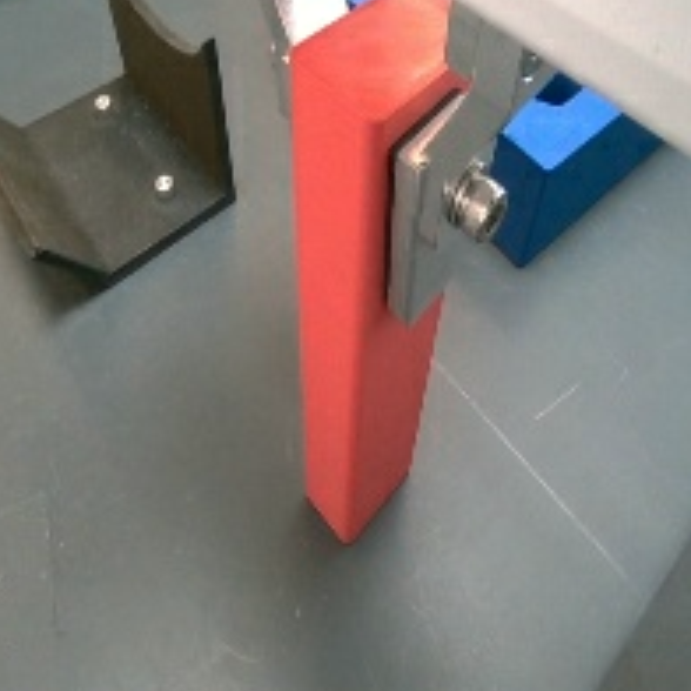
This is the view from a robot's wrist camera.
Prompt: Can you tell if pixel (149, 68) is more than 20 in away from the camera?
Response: No

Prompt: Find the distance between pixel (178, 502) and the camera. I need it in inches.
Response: About 9.1 in

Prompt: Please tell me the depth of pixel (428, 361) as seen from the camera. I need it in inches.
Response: About 8.1 in

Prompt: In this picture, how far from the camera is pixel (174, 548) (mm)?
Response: About 221 mm

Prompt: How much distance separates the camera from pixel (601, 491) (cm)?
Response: About 23.5 cm

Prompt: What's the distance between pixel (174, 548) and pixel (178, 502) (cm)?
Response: About 1.5 cm

